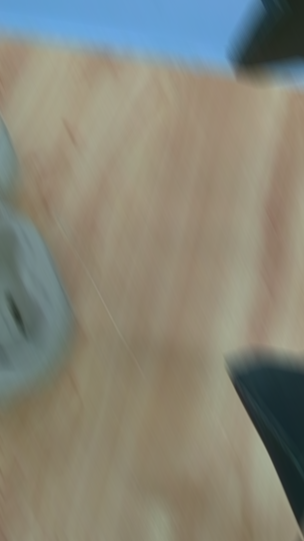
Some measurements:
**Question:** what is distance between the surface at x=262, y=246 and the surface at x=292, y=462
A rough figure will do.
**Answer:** Roughly 262 millimetres

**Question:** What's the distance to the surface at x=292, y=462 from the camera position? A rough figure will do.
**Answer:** Roughly 99 millimetres

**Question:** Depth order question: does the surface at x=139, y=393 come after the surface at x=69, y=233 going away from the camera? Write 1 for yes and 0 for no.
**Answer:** 0

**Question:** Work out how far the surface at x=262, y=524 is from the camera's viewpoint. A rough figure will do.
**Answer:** Roughly 277 millimetres

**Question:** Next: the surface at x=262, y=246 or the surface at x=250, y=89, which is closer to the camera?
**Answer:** The surface at x=262, y=246

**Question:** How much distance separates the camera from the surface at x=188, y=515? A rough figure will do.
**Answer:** Roughly 280 millimetres

